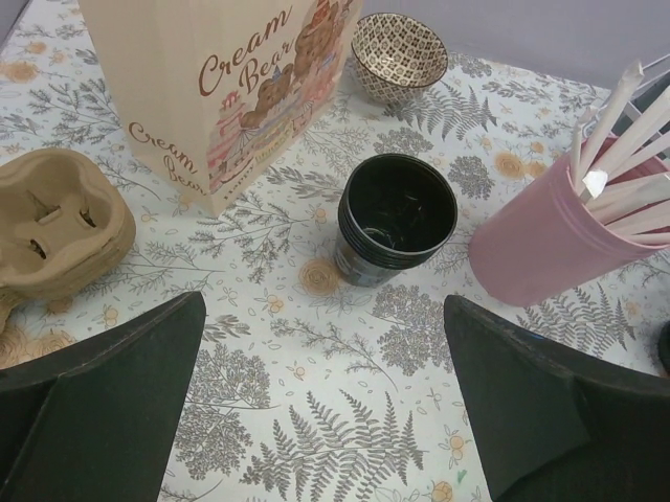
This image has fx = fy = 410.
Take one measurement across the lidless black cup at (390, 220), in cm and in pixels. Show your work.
True size ≈ 8.9 cm
Edges: (361, 163), (414, 266)
Size in the image = √((414 − 361)² + (266 − 163)²) = 116 px
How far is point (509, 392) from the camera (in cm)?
9.7
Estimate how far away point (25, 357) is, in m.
0.337
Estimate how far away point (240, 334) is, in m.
0.375
